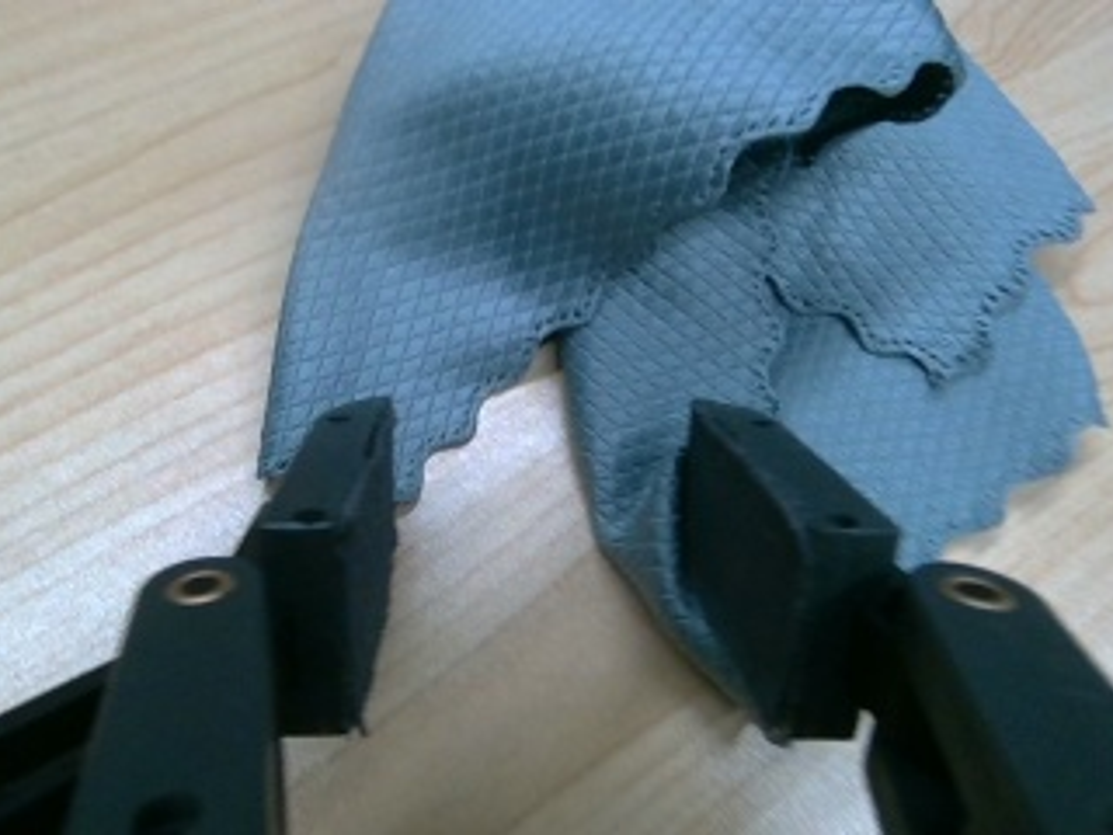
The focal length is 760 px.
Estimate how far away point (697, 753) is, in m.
0.098
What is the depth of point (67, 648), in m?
0.102
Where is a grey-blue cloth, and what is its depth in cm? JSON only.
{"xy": [575, 193], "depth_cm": 10.1}
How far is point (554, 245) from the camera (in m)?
0.104
